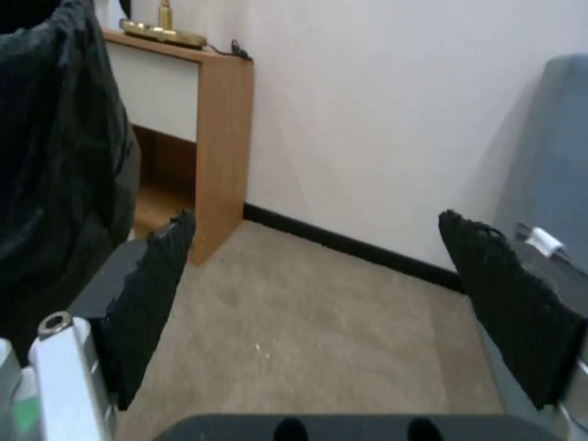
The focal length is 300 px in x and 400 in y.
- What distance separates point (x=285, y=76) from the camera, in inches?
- 39.1 in
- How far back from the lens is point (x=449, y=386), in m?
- 0.675 m
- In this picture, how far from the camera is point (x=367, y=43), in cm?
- 90.1 cm
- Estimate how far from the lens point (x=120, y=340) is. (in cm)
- 7.7 cm
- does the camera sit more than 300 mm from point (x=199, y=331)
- Yes
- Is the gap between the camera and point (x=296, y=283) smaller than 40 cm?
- No
